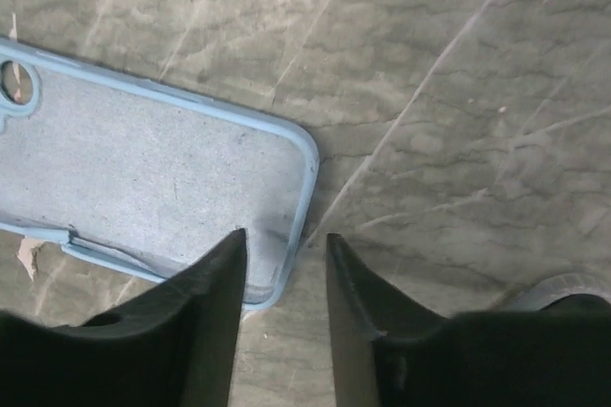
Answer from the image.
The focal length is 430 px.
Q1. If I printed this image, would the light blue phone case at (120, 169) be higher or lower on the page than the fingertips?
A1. The light blue phone case at (120, 169) is higher in the image.

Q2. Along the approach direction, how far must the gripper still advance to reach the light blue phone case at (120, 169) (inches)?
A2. Around 1.2 inches forward.

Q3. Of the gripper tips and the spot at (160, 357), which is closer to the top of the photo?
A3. The gripper tips are nearer the top of the photo than the spot at (160, 357).

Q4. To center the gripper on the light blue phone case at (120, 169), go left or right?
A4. For the light blue phone case at (120, 169), it's left.

